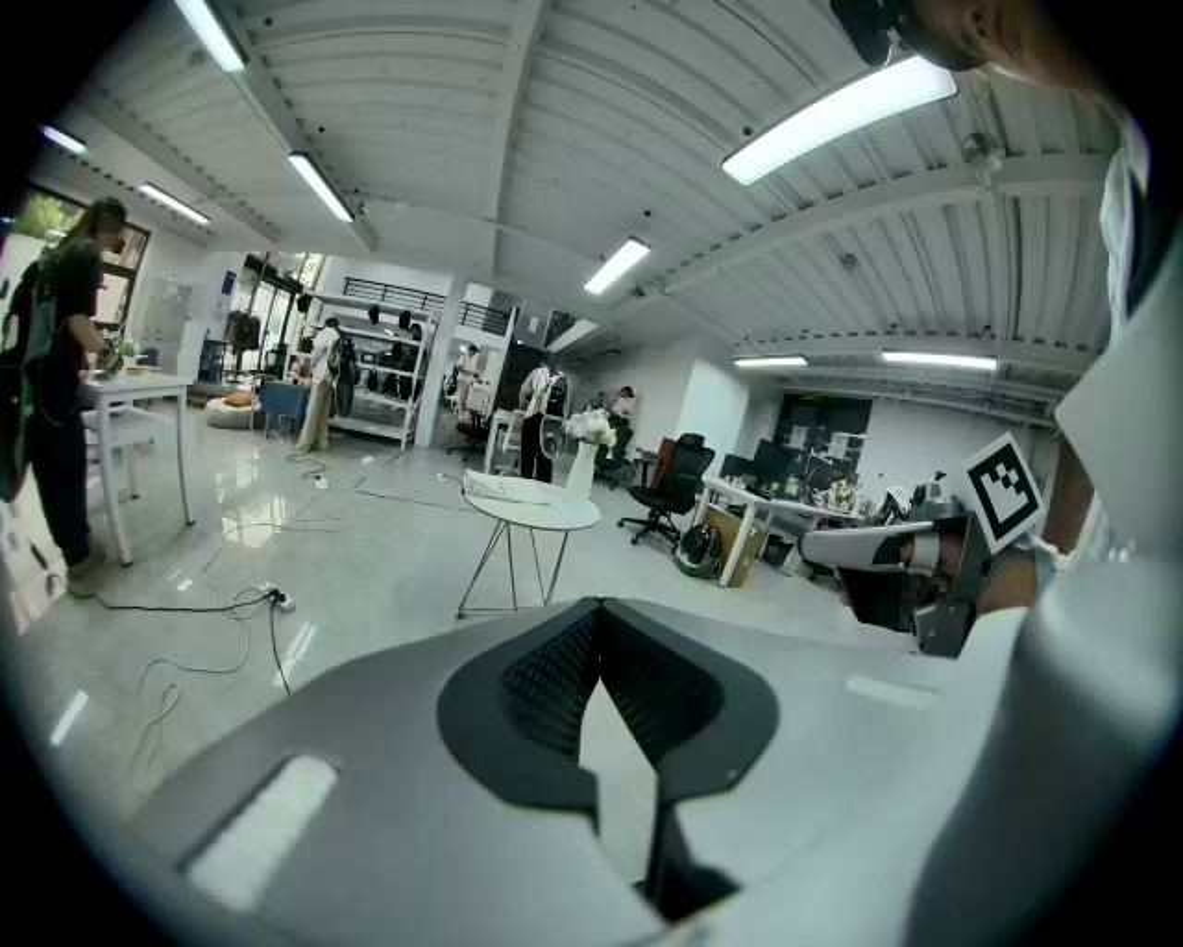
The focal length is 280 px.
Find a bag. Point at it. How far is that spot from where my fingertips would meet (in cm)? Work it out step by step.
Where the fingertips would meet: at (617, 590), depth ≈ 11.0 cm
Bag: at (699, 548), depth ≈ 206.1 cm
Forward = object depth − fingertip depth = 206.1 − 11.0 = 195.1 cm
Right of the fingertips ≈ 77.8 cm
Down from the fingertips ≈ 62.1 cm
Total distance = √(forward² + right² + down²) = √(195.1² + 77.8² + 62.1²) = 219.0 cm
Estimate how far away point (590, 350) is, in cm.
598.9
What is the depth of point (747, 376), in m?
4.605
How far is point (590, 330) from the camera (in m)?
4.915
